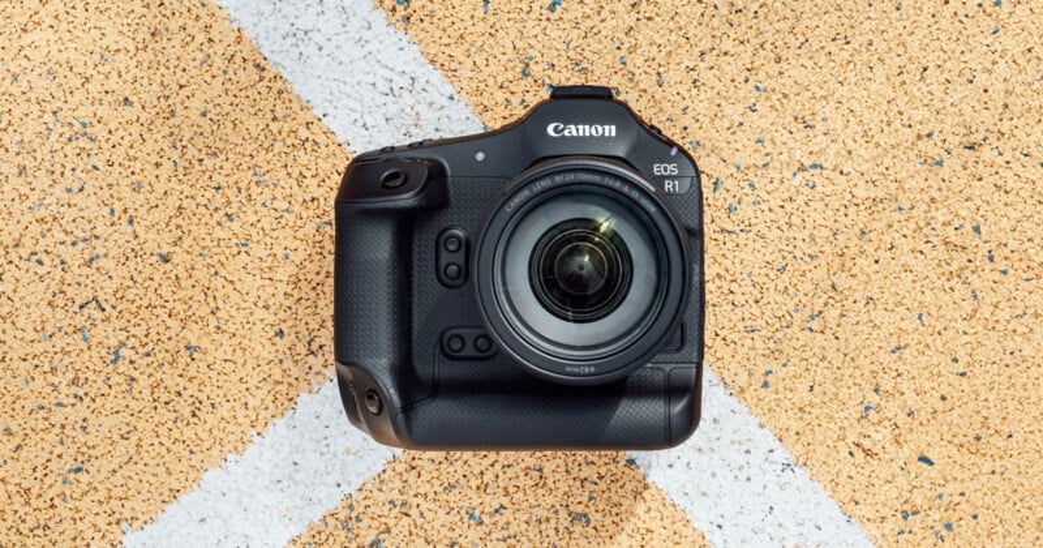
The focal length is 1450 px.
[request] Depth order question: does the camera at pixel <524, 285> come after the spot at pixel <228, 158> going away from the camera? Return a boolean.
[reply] false
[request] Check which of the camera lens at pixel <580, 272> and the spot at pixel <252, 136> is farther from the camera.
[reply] spot at pixel <252, 136>
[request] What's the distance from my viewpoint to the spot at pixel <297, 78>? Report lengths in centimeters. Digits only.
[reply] 69.1
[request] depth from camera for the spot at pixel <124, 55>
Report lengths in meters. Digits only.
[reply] 0.696
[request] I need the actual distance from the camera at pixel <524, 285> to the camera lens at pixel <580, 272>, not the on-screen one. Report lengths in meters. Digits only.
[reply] 0.023
